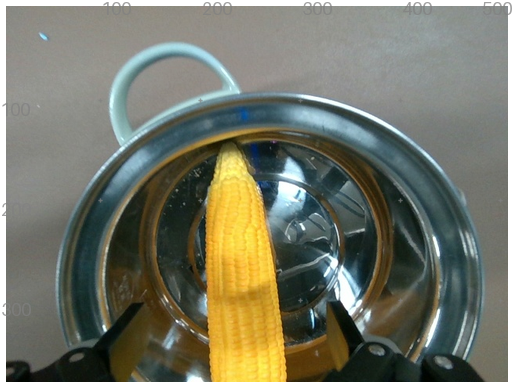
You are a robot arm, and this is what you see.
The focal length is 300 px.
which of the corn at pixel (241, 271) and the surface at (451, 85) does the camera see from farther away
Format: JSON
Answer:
{"estimate": "surface at (451, 85)"}
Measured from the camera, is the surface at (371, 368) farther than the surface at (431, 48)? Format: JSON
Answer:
{"estimate": false}
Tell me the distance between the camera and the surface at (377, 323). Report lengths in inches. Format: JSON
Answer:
{"estimate_in": 9.5}
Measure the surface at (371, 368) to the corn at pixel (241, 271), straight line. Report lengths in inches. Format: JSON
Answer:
{"estimate_in": 3.4}
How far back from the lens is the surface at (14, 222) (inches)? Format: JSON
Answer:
{"estimate_in": 11.3}
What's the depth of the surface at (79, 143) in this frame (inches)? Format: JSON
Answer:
{"estimate_in": 10.7}
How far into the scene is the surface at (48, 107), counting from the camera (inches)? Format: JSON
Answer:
{"estimate_in": 10.5}
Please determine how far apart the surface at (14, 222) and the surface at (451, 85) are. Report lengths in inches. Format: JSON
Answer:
{"estimate_in": 16.6}
